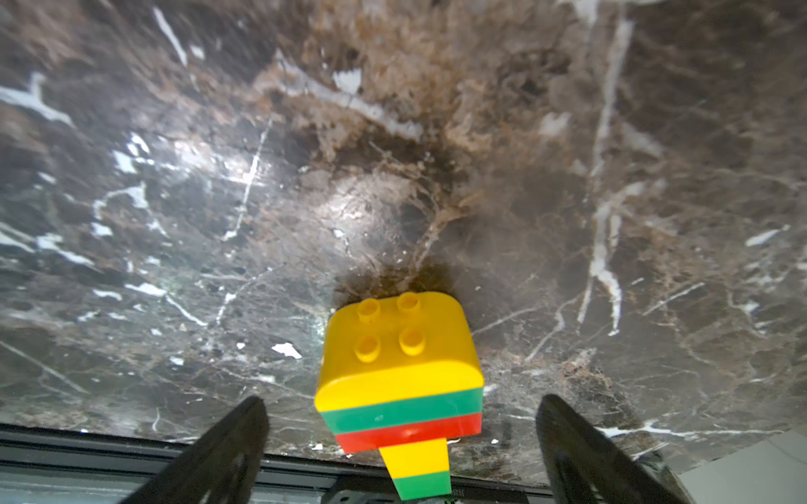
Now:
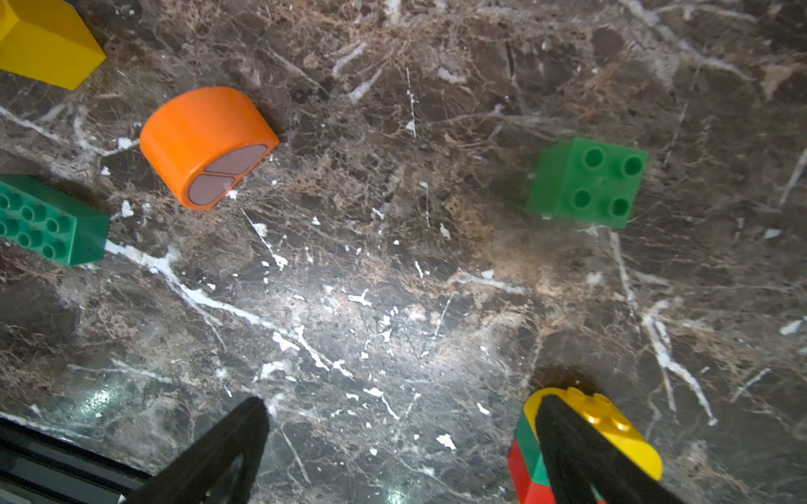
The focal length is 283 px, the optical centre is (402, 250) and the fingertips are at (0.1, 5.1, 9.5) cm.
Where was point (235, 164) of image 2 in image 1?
out of view
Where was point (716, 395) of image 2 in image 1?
[631, 308]
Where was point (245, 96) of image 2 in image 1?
out of view
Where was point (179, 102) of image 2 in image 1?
out of view
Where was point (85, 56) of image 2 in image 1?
out of view
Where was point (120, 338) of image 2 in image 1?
out of view
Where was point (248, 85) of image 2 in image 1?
out of view
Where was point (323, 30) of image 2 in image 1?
out of view
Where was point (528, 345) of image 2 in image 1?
[415, 233]
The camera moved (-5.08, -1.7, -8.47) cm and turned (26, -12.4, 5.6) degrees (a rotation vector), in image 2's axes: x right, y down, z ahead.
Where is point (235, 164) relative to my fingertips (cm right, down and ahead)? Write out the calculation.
Match in image 1: out of view, so can't triangulate
Depth by eye: about 15.7 cm
Right of the camera: about -9.3 cm
Down from the camera: about -4.5 cm
Offset = (right, down, depth) - fingertips = (-9.3, -4.5, 15.7) - (0.1, 5.1, 9.5) = (-9.4, -9.6, 6.2) cm
Would closing now pinch that exact spot? no
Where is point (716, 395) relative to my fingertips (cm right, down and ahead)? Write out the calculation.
Match in image 1: (631, 308)
Lens distortion: small
Without the rotation = (631, 308) rotated by (-26, 12.4, -5.6) degrees = (859, 469)
Disparity in x = 859 - 716 = 143 px
Pixels from centre = 859 - 402 = 457 px
Depth = (focal length * move right - pixels from centre * move ahead) / disparity = (283 * (-5.08) - 457 * (-8.47)) / 143 = (-1437.64 - (-3870.79)) / 143 = 2433.15 / 143 = 17.0 cm
Right of the camera: about 18.9 cm
Down from the camera: about 8.2 cm
Offset = (right, down, depth) - fingertips = (18.9, 8.2, 17.0) - (0.1, 5.1, 9.5) = (18.8, 3.1, 7.5) cm
Would closing now pinch that exact spot? no
